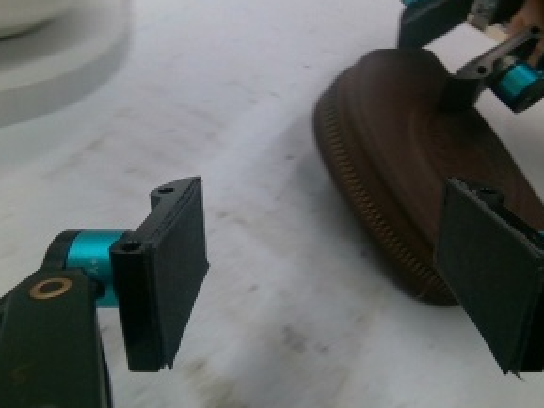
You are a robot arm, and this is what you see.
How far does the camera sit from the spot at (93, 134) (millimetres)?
about 162 mm

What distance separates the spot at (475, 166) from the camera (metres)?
about 0.166 m

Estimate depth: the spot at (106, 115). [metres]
about 0.171 m

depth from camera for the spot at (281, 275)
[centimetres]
about 14.5 cm

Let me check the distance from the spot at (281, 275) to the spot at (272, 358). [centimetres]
about 3.0 cm

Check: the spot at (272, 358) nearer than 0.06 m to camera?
no

